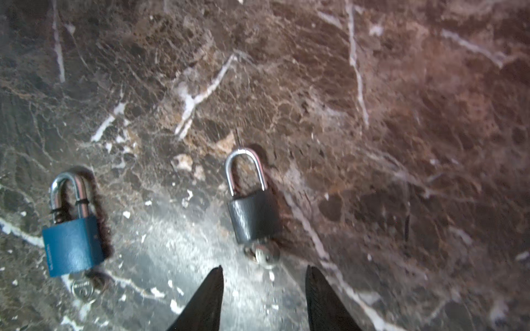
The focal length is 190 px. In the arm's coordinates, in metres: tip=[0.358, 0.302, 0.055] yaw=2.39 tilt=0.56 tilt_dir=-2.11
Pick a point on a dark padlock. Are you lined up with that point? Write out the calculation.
Dark padlock: at (254, 215)
Where the gripper would land: (267, 253)
Offset right in the image ≈ -0.008 m
Offset up in the image ≈ 0.026 m
Image right, in the arm's axes = (cos(yaw), sin(yaw)) = (cos(2.39), sin(2.39)) = (-0.731, 0.683)
Image up, in the arm's axes = (-sin(yaw), cos(yaw)) = (-0.683, -0.731)
Move = offset right × image right + offset up × image up = -0.008 × (-0.731, 0.683) + 0.026 × (-0.683, -0.731) = (-0.012, -0.024) m
Goal = tip + move = (0.358, 0.302) + (-0.012, -0.024) = (0.346, 0.278) m
Length of the move = √((-0.012)² + (-0.024)²) = 0.027 m
Lined up (within 0.02 m)? 0.027 ≥ 0.02, so no
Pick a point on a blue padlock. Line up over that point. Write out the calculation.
Blue padlock: at (72, 243)
Where the gripper would land: (267, 253)
Offset right in the image ≈ -0.141 m
Offset up in the image ≈ 0.006 m
Image right, in the arm's axes = (cos(yaw), sin(yaw)) = (cos(2.39), sin(2.39)) = (-0.731, 0.683)
Image up, in the arm's axes = (-sin(yaw), cos(yaw)) = (-0.683, -0.731)
Move = offset right × image right + offset up × image up = -0.141 × (-0.731, 0.683) + 0.006 × (-0.683, -0.731) = (0.099, -0.101) m
Goal = tip + move = (0.358, 0.302) + (0.099, -0.101) = (0.457, 0.201) m
Length of the move = √(0.099² + (-0.101)²) = 0.141 m
Already lined up (within 0.02 m)? 0.141 ≥ 0.02, so no
